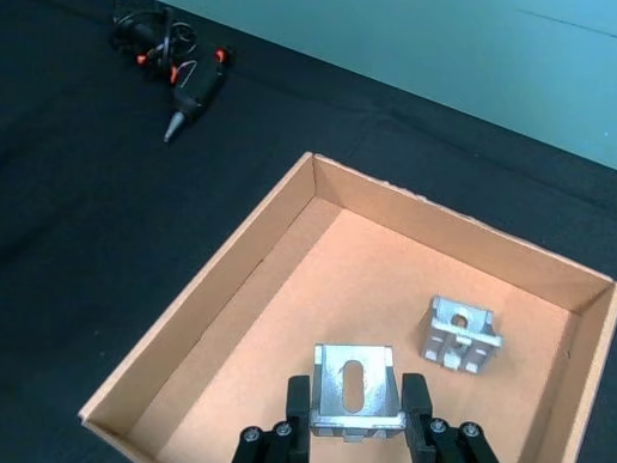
**Which is further off, point (x=122, y=400) or point (x=433, y=166)?**
point (x=433, y=166)

**Estimate the distance from the camera to point (x=7, y=455). Give it in cm. Roughly is fine. Just the number.**
25

**For this image, determine the depth of the box at (x=190, y=306). Give it in cm. Roughly is fine. Just the number.**
26

**Nearer to camera: point (x=79, y=457), or point (x=344, y=357)?**
point (x=344, y=357)

**Looking at this photo, what's the depth of point (x=377, y=330)? Give it in cm. Roughly is fine. Just the number.**
28

**Where along the depth axis is point (x=211, y=236), counting from the camera? Give it in cm. Roughly is fine. Just the number.**
33

**Work out how far the box at (x=190, y=306) is from point (x=79, y=457). Give it in cm. Roughly is fine. Just the number.**
10

